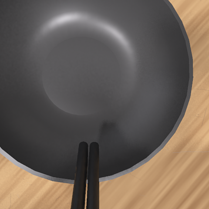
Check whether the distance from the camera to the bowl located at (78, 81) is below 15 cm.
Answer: No
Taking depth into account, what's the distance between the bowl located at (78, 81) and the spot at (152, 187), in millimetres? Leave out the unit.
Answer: 117
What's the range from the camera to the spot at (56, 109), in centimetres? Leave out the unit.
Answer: 22.2
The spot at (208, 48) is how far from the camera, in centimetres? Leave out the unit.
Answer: 24.0
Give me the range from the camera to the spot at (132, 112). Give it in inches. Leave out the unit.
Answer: 8.8
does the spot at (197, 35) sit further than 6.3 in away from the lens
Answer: Yes
